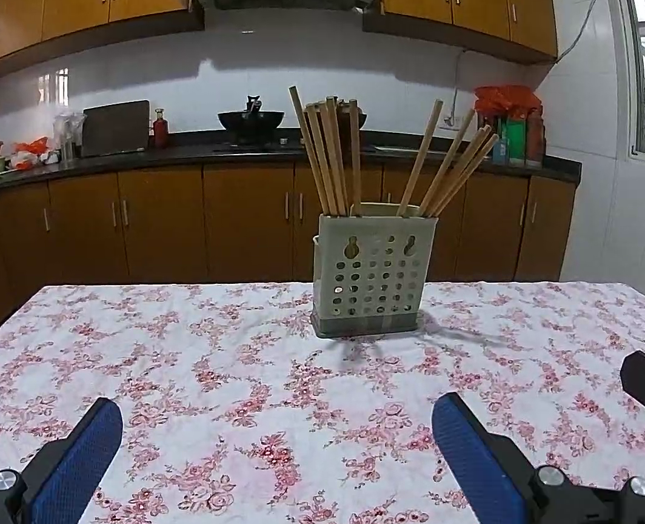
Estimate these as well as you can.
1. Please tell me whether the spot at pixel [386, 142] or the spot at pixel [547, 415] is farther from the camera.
The spot at pixel [386, 142]
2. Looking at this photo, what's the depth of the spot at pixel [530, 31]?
157 centimeters
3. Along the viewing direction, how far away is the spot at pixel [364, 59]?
188 centimeters
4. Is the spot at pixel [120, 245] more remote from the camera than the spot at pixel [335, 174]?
Yes
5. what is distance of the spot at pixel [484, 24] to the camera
154 centimeters
